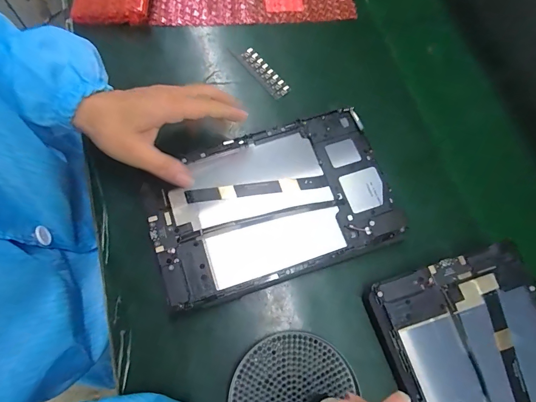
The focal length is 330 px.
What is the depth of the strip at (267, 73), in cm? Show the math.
Edges: (244, 51), (284, 95)
Physical span: about 7.4 cm
Span in pixels = sqrt((284 - 244)^2 + (95 - 51)^2) = 59 px
Distance from the camera = focal length * physical span / span in pixels = 330 * 7.4 / 59 = 41.4 cm
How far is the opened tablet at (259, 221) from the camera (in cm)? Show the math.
Edges: (153, 250), (380, 171)
Physical span: about 23.9 cm
Span in pixels = sqrt((380 - 153)^2 + (250 - 171)^2) = 240 px
Distance from the camera = focal length * physical span / span in pixels = 330 * 23.9 / 240 = 32.9 cm
